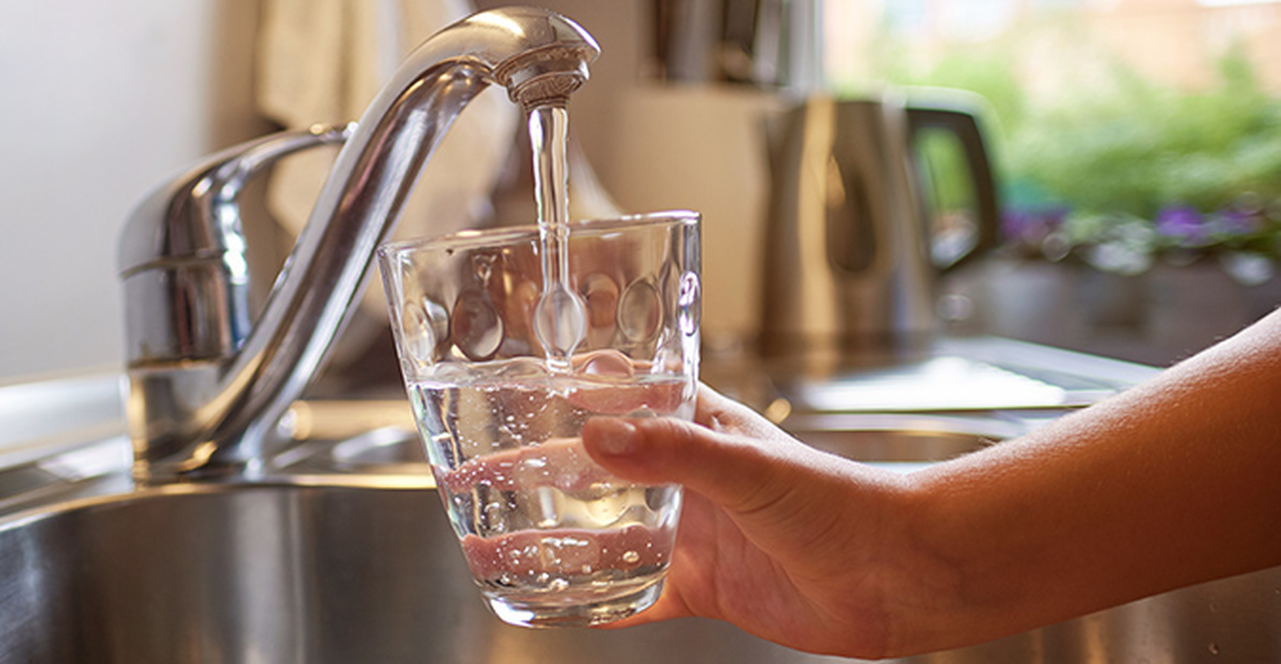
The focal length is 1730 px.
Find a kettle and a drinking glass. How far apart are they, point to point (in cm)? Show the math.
Kettle: at (862, 228), depth ≈ 123.7 cm
Drinking glass: at (541, 399), depth ≈ 42.4 cm
Difference across the image ≈ 20.4 cm
Depth difference = 123.7 - 42.4 = 81.3 cm
Straight-line distance = sqrt(difference across the image^2 + depth difference^2) = sqrt(20.4^2 + 81.3^2) = 83.8 cm
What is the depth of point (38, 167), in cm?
67.1
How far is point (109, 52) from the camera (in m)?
0.723
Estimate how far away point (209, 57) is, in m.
0.810
